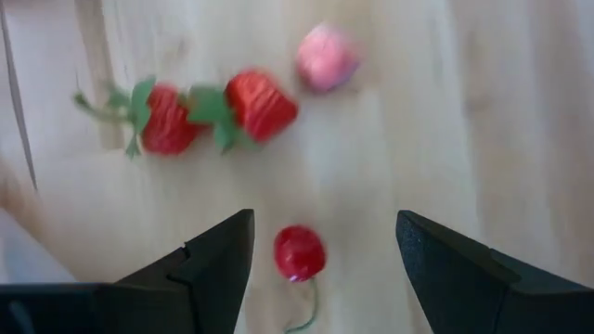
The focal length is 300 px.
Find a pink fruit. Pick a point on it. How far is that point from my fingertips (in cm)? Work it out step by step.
Where the fingertips would meet: at (327, 222), depth ≈ 11.0 cm
Pink fruit: at (327, 57), depth ≈ 13.9 cm
Ahead = object depth - fingertip depth = 13.9 - 11.0 = 2.9 cm
Right of the fingertips ≈ 0.3 cm
Down from the fingertips ≈ -7.2 cm
Distance = √(ahead² + right² + down²) = √(2.9² + 0.3² + (-7.2)²) = 7.8 cm
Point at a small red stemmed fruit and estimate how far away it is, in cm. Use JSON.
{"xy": [299, 252], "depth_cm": 14.4}
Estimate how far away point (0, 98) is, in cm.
14.3
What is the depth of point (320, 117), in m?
0.157
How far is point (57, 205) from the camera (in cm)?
14.6
